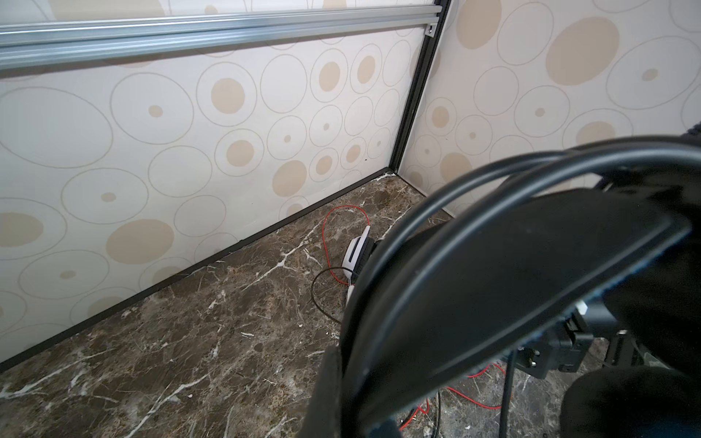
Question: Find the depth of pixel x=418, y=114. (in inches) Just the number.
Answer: 31.1

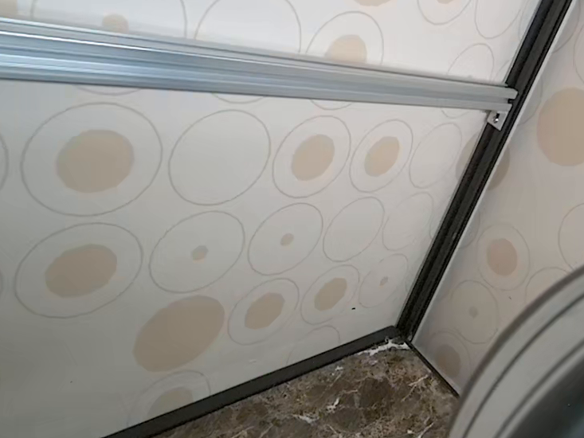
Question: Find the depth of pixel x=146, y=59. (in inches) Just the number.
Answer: 17.4

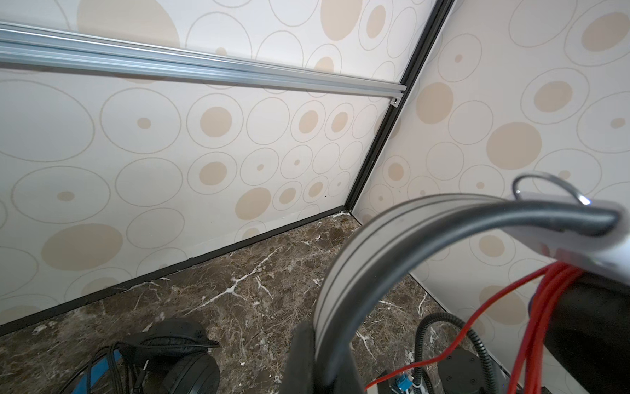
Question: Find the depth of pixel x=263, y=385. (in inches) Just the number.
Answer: 17.2

